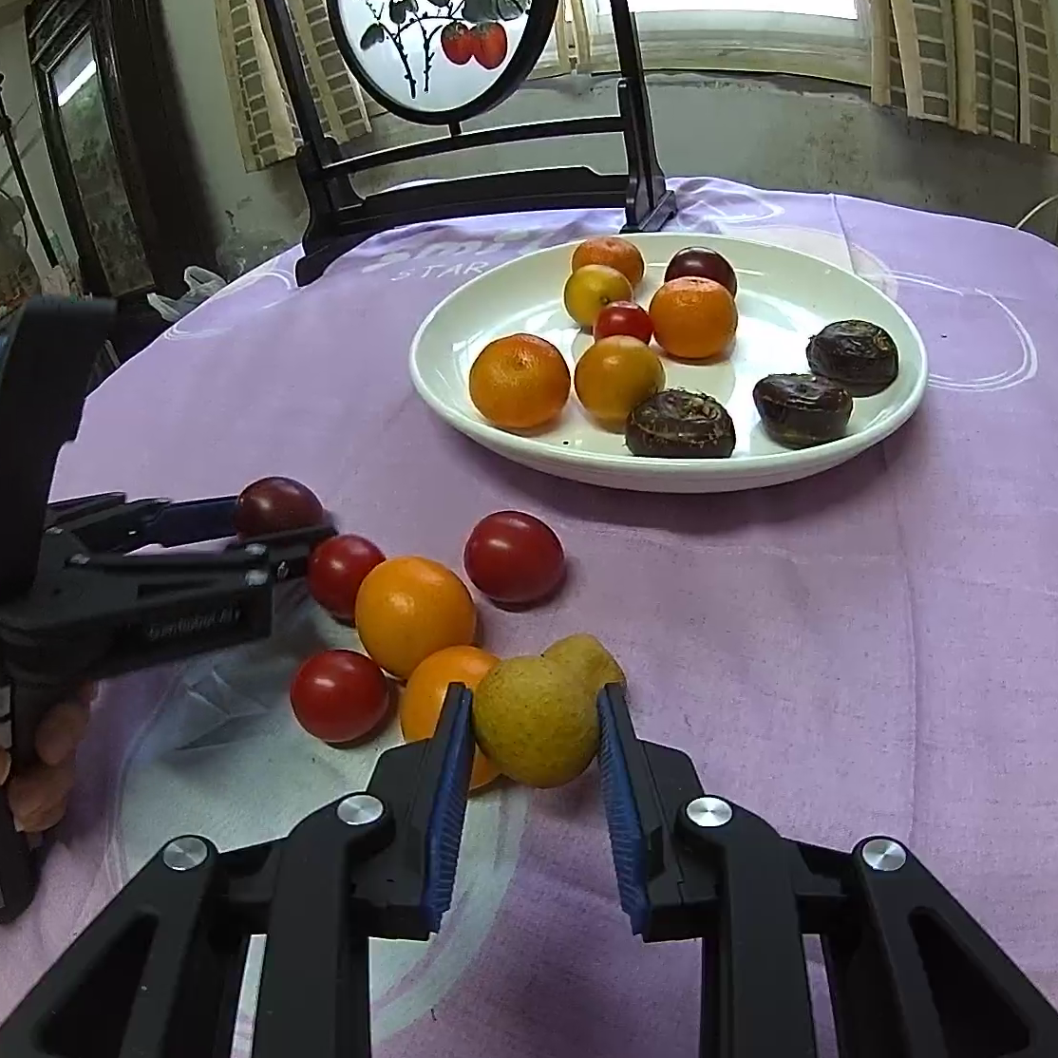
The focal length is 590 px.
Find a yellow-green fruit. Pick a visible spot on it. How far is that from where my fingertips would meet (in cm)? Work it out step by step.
Where the fingertips would meet: pixel (541, 713), depth ≈ 12.9 cm
Yellow-green fruit: pixel (538, 719), depth ≈ 10.6 cm
Ahead = object depth − fingertip depth = 10.6 − 12.9 = -2.3 cm
Right of the fingertips ≈ -0.1 cm
Down from the fingertips ≈ -0.6 cm
Straight-line distance = √(ahead² + right² + down²) = √((-2.3)² + (-0.1)² + (-0.6)²) = 2.4 cm
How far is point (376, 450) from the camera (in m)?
0.276
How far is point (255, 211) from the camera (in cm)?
126.9
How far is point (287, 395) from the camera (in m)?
0.339
